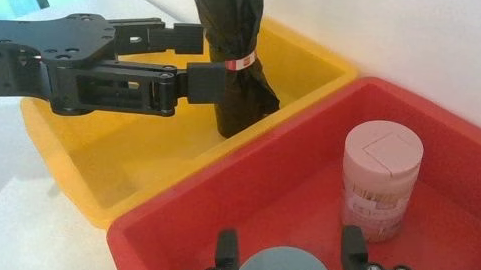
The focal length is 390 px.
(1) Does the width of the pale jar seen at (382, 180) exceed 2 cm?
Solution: yep
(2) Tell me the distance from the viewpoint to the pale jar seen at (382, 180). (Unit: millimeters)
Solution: 240 mm.
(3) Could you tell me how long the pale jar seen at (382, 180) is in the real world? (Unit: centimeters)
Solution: 8.6 cm, roughly.
